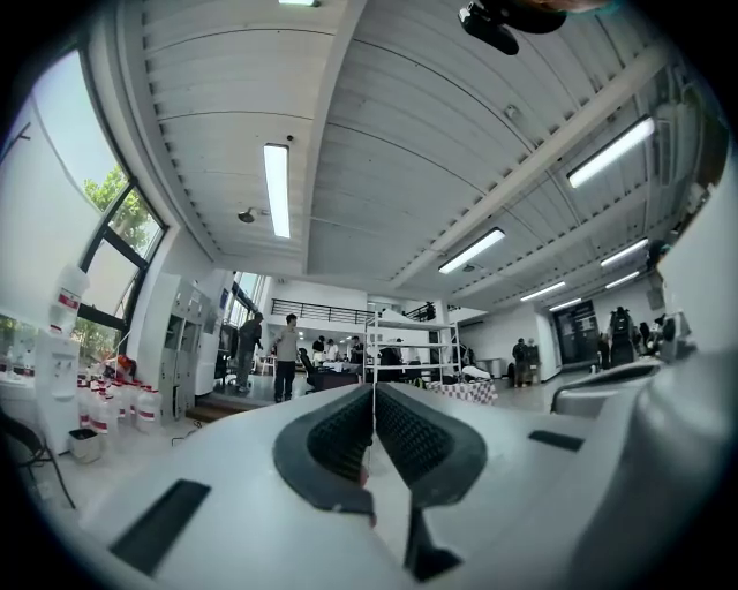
**Question:** camera to the point at (336, 141) distance pls
Use cm. Leave out the unit.
**Answer:** 128

**Question:** Work out whether the point at (441, 163) or the point at (368, 456) is the more distant one.
**Answer:** point at (368, 456)

**Question:** At what distance from the camera does the point at (429, 138) appear? Use cm. Leave out the unit.
**Answer:** 123

**Question:** For this image, determine the depth of the point at (464, 213). Use cm. Leave out the unit.
**Answer:** 206

**Question:** How far does the camera sit from the point at (439, 207)? Use cm. Leave out the unit.
**Answer:** 201

